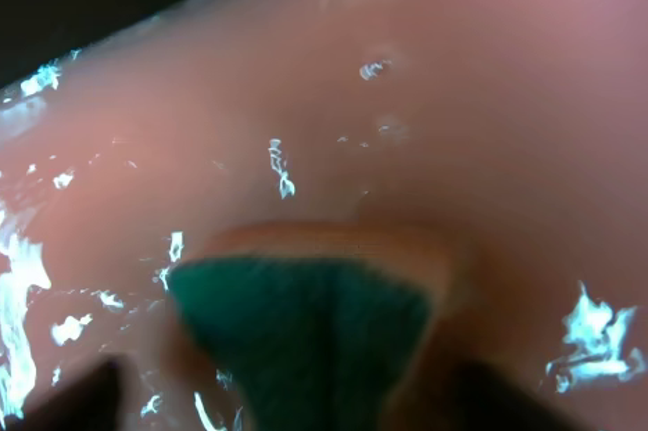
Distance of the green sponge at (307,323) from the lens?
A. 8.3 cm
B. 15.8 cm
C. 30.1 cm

A

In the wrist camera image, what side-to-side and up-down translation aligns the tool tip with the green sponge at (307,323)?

right: 0.4 cm, up: 1.8 cm

